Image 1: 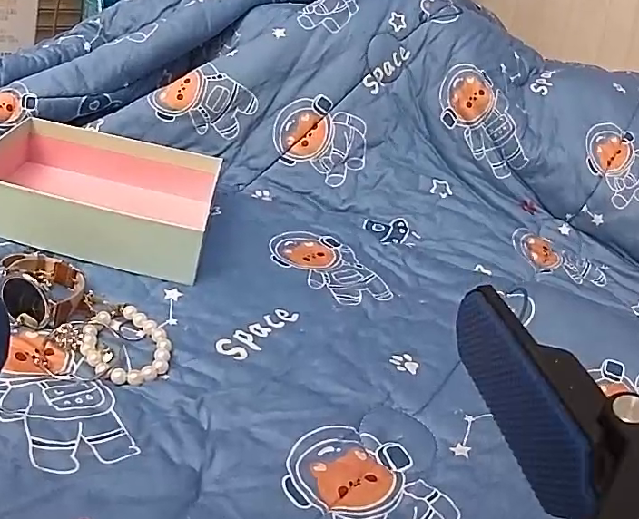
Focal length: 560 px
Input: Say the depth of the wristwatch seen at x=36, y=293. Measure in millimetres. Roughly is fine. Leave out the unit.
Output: 317
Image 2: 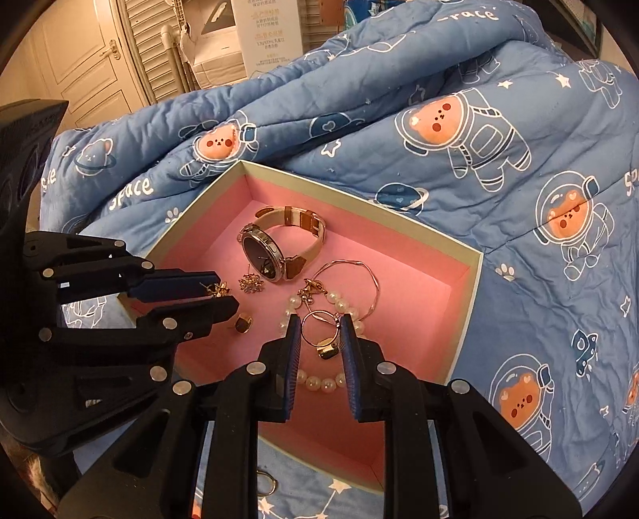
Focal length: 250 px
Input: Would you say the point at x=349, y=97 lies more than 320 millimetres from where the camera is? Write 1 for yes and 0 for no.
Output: 0
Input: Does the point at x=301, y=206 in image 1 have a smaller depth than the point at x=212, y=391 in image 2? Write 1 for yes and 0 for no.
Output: 0
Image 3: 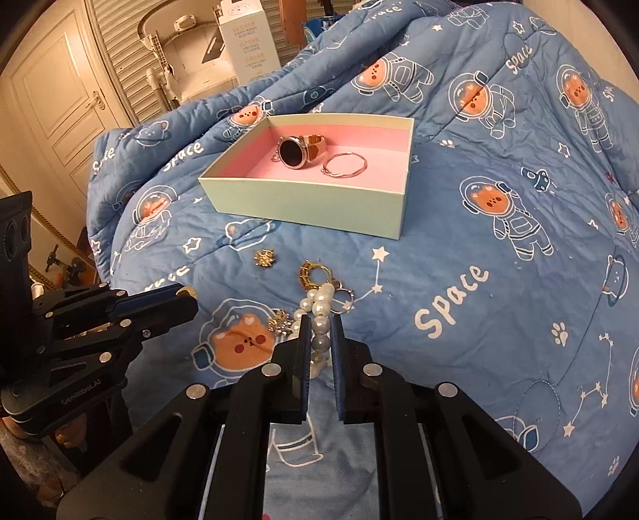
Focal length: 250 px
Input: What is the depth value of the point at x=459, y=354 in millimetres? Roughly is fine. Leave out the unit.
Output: 133
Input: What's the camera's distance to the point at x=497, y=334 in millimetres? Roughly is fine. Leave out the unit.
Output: 133
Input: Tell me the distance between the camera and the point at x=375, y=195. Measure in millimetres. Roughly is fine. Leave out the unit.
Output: 168
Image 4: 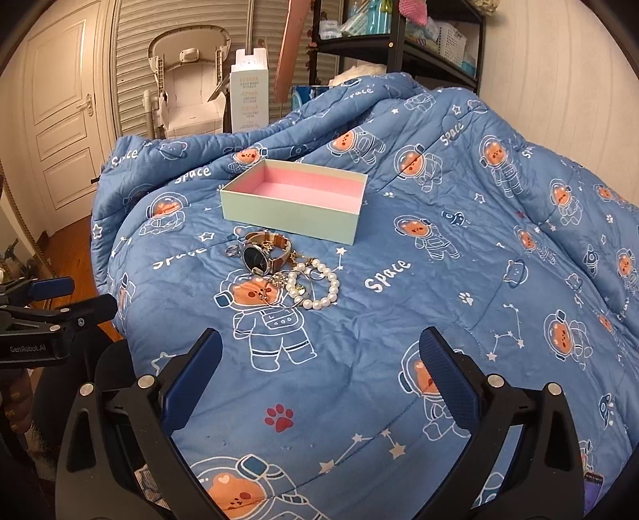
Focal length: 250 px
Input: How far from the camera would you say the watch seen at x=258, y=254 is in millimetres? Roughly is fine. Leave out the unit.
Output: 269
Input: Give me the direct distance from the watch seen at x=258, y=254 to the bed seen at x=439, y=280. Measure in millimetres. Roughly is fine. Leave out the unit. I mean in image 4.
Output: 223
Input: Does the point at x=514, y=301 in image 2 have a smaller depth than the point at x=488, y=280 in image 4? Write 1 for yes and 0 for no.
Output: 1
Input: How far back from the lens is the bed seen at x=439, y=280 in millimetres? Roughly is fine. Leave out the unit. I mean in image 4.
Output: 282
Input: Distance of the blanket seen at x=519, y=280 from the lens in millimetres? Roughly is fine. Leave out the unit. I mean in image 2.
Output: 164
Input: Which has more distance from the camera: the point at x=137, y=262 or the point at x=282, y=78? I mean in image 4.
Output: point at x=282, y=78
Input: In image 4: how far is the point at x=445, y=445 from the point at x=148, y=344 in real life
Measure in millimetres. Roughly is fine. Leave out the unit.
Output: 275
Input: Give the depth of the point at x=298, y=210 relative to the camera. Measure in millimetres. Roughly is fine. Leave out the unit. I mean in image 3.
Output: 211
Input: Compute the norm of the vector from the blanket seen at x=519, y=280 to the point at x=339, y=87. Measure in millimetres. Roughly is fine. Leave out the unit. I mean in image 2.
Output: 230
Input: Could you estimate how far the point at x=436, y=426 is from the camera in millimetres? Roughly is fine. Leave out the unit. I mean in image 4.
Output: 149
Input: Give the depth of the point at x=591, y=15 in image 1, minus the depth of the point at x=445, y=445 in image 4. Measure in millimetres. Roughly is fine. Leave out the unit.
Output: 1102
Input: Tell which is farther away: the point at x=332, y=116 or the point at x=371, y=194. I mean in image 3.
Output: point at x=332, y=116
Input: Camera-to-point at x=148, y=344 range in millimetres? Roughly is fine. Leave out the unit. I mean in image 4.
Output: 181
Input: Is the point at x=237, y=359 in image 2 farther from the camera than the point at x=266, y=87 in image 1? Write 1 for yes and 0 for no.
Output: 0
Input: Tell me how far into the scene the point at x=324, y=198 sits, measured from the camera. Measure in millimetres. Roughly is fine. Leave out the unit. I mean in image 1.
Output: 593
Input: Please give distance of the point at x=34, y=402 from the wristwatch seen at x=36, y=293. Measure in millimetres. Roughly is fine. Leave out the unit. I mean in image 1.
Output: 81
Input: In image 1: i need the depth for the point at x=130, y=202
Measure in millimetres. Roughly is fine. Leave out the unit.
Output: 497
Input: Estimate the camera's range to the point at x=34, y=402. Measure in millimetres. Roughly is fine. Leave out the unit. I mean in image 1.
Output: 265
